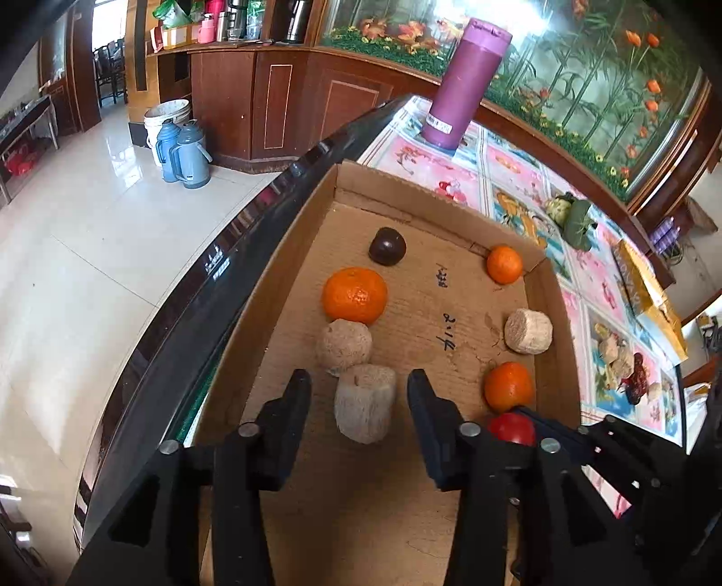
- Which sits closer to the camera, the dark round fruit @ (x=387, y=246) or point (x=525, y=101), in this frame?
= dark round fruit @ (x=387, y=246)
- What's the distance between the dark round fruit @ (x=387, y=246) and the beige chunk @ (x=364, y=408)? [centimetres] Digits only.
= 10.9
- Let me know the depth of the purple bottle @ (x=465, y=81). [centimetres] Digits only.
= 25.8
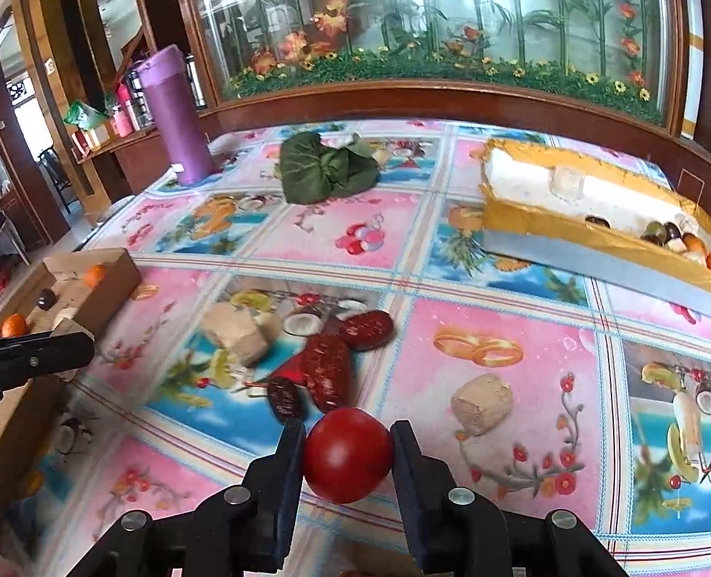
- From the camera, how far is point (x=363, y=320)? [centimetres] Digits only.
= 19.2
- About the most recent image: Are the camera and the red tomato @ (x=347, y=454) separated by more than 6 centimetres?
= yes
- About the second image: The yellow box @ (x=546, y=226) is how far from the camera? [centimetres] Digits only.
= 21.0
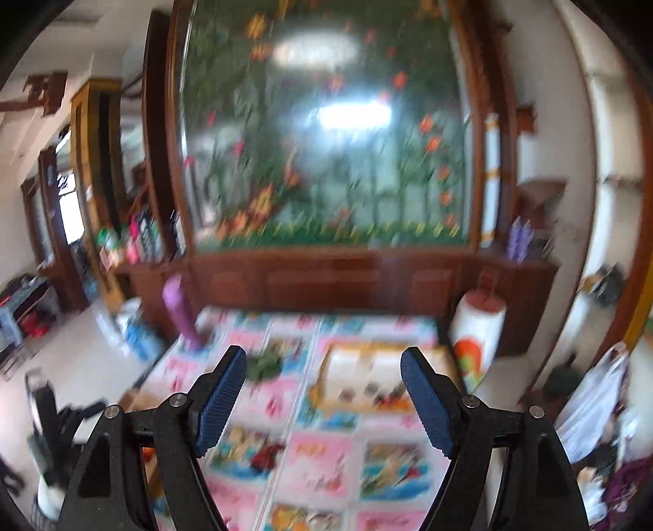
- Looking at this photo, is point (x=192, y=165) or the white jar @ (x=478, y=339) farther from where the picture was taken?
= point (x=192, y=165)
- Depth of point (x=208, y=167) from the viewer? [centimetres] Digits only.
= 132.3
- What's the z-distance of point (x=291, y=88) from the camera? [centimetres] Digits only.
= 106.1
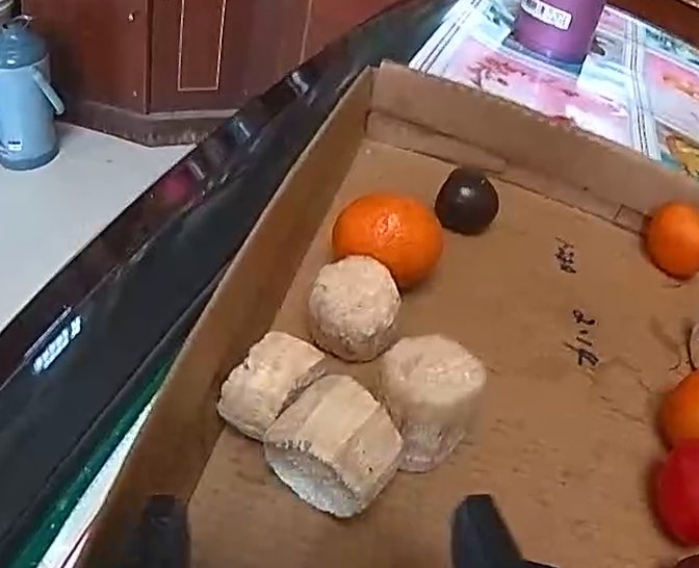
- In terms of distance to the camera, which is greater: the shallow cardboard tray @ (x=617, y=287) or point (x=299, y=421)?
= shallow cardboard tray @ (x=617, y=287)
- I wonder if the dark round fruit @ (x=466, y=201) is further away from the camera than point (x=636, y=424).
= yes
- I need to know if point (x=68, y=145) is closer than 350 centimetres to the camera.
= yes
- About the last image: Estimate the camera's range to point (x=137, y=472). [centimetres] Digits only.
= 12.1
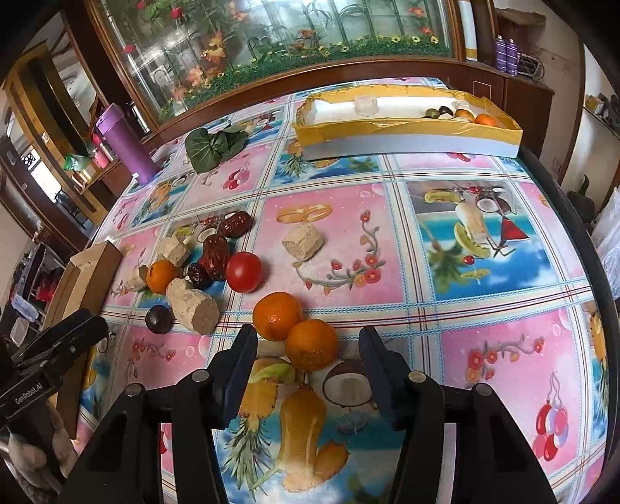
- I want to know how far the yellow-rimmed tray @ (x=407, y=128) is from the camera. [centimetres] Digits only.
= 20.4
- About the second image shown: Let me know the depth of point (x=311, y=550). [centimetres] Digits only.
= 11.8
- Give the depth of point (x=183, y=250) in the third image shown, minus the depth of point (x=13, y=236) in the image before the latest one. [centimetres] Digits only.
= 37.9
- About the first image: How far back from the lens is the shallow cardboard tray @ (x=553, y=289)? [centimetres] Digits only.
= 19.3
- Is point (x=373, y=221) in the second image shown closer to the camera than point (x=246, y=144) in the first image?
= yes
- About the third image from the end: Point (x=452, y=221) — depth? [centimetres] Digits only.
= 126.9
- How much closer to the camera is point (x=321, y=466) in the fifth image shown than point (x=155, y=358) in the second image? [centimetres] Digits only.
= 11.2
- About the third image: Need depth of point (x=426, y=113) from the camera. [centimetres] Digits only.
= 102.9
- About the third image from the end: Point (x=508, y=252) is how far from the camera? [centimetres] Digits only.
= 114.8
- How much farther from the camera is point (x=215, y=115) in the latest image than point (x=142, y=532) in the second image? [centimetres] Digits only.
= 99.7
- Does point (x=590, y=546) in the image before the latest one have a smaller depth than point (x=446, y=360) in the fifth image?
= no
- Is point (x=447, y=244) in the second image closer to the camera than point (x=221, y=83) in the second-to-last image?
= yes
